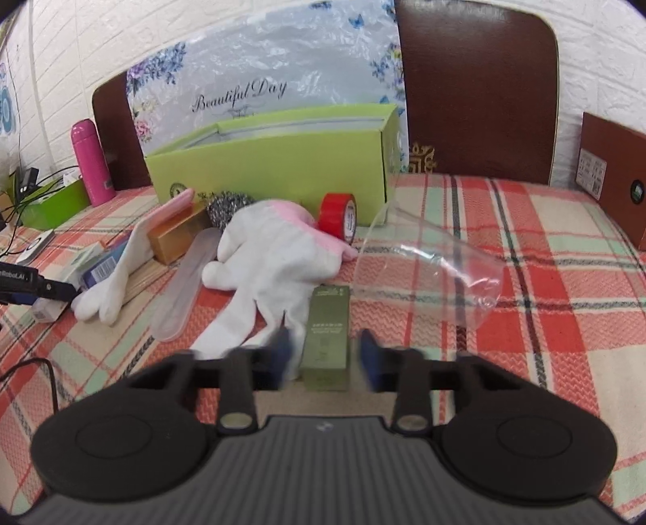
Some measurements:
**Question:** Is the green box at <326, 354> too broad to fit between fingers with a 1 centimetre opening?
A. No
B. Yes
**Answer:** B

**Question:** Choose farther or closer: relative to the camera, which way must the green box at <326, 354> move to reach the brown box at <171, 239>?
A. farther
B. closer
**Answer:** A

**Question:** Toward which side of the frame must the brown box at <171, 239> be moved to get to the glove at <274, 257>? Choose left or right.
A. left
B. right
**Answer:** B

